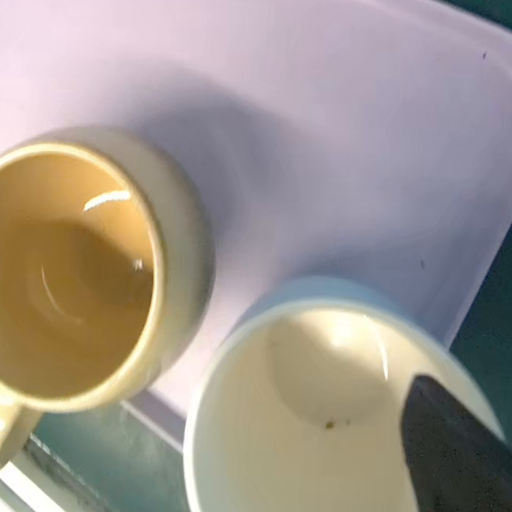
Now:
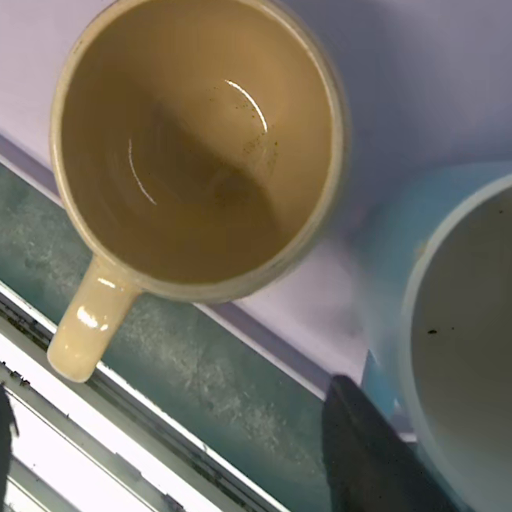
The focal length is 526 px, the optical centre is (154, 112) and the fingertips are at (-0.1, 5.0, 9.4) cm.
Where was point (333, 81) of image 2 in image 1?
[154, 220]
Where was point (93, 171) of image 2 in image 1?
out of view
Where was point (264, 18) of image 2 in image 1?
[100, 171]
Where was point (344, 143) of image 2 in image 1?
[175, 269]
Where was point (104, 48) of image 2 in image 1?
out of view
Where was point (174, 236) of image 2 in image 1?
[41, 356]
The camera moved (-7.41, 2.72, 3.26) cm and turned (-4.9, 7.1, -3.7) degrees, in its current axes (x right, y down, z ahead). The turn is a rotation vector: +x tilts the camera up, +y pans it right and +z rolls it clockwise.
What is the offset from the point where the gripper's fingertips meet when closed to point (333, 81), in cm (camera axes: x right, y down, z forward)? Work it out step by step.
In image 1: (154, 220)
Lens distortion: small
Without the rotation = (154, 220) rotated by (4.9, -7.1, 3.7) degrees = (83, 172)
Disparity in x = 83 - 333 = -250 px
Pixels from centre = 83 - 154 = -71 px
Depth = (focal length × move right - pixels from centre × move ahead) / disparity = (526 × (-7.41) - (-71) × 3.26) / (-250) = (-3897.66 - (-231.46)) / (-250) = -3666.2 / (-250) = 14.7 cm
Right of the camera = (x - centre x) × depth / focal length = (333 - 154) × 14.7 / 526 = 5.0 cm
Down from the camera = (y - centre y) × depth / focal length = (81 - 112) × 14.7 / 526 = -0.9 cm
Offset = (right, down, depth) - fingertips = (5.0, -0.9, 14.7) - (-0.1, 5.0, 9.4) = (5.1, -5.9, 5.3) cm
Between the fingers? no
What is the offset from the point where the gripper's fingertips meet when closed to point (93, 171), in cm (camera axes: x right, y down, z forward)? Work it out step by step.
In image 1: out of view, so can't triangulate
Depth by eye ≈ 17.0 cm
Right of the camera = (x - centre x) × depth / focal length = (93 - 154) × 17.0 / 526 = -2.0 cm
Down from the camera = (y - centre y) × depth / focal length = (171 - 112) × 17.0 / 526 = 1.9 cm
Offset = (right, down, depth) - fingertips = (-2.0, 1.9, 17.0) - (-0.1, 5.0, 9.4) = (-1.9, -3.1, 7.6) cm
Between the fingers? no
